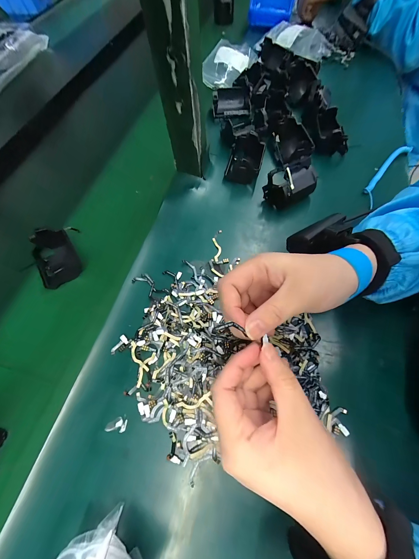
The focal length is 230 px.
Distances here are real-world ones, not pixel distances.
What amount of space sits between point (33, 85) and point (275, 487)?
3.500 ft

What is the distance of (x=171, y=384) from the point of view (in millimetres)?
236

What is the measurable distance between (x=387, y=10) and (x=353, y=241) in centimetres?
63.6

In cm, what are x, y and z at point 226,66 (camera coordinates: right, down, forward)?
(3.5, -44.1, 47.3)

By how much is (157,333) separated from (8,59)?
2.701ft

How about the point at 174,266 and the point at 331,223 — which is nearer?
the point at 331,223

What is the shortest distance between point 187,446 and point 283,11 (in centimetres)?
101.9

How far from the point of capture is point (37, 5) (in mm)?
750

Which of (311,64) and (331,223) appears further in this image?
(311,64)

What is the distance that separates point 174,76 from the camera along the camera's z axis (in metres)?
0.247

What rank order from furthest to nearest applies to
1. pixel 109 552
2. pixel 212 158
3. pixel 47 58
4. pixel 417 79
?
pixel 47 58
pixel 417 79
pixel 212 158
pixel 109 552

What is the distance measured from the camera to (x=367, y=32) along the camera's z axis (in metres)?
0.510

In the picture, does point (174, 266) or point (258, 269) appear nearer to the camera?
point (258, 269)

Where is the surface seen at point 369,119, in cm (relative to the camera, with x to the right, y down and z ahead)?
(47.4, -47.4, 67.7)

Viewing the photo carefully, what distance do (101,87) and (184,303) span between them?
0.701 meters

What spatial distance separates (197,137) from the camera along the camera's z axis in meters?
0.302

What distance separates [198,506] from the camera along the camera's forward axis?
202 mm

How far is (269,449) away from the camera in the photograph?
140 millimetres

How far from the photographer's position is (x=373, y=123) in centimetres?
69.2

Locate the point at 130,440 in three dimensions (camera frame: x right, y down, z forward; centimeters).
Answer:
(-7.6, 15.7, 22.2)

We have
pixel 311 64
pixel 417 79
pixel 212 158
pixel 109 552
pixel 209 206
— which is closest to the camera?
pixel 109 552

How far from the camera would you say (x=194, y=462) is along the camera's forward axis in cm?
21.3

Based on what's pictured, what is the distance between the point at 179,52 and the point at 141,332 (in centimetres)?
29.3
